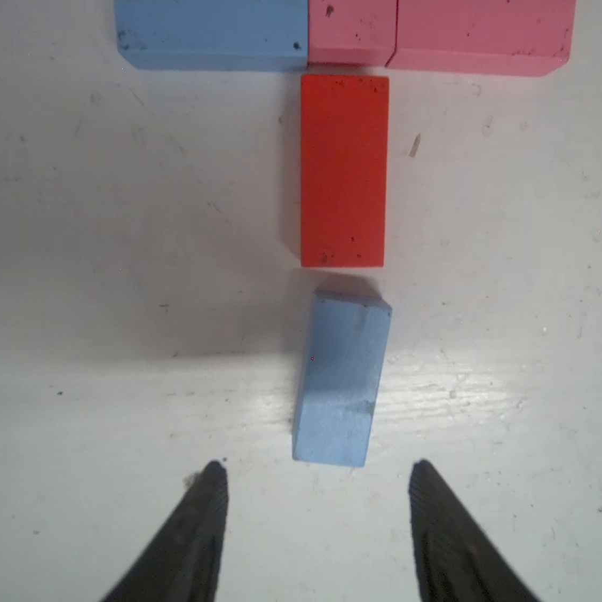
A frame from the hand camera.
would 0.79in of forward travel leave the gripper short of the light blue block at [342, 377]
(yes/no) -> Yes.
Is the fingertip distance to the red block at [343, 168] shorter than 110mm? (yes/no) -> Yes.
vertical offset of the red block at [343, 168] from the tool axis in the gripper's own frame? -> 2.5in up.
